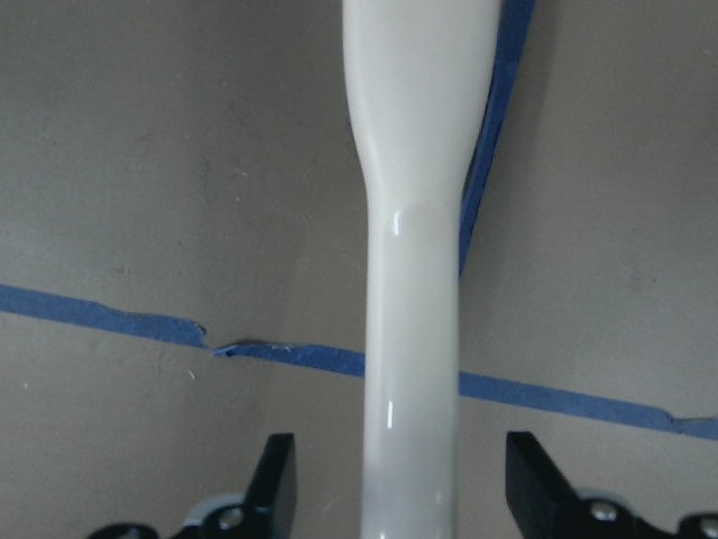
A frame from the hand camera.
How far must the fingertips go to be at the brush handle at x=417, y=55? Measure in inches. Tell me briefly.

Estimated at 4.6 inches.

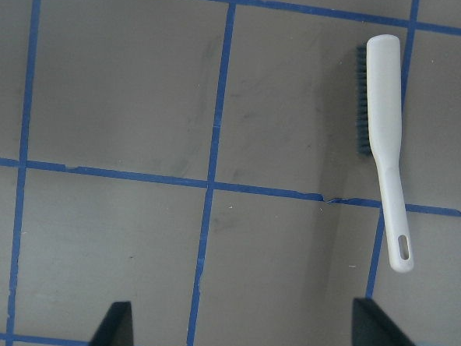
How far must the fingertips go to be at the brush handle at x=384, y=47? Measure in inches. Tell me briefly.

Estimated at 14.8 inches.

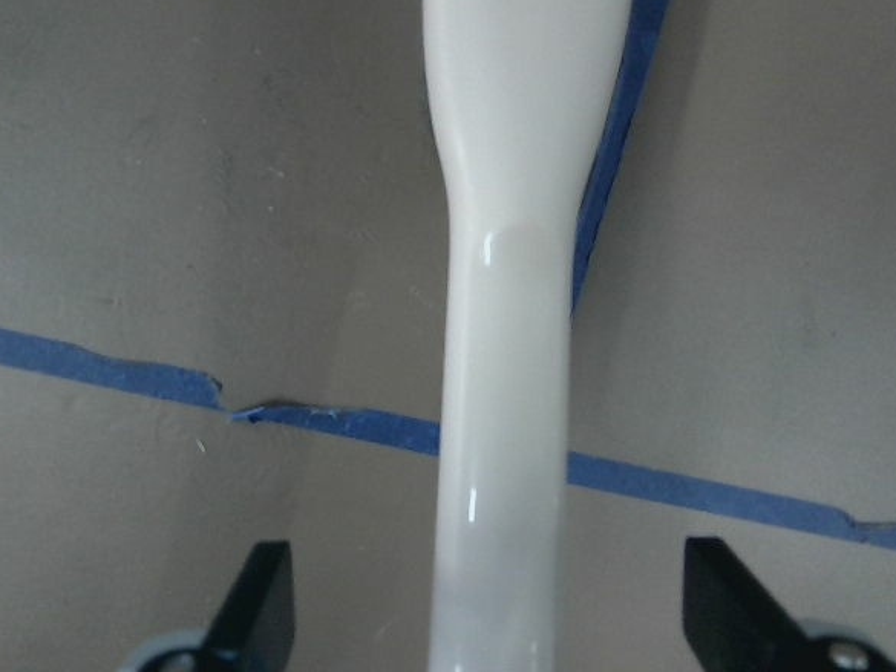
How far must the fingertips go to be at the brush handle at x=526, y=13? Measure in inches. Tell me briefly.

Estimated at 4.6 inches.

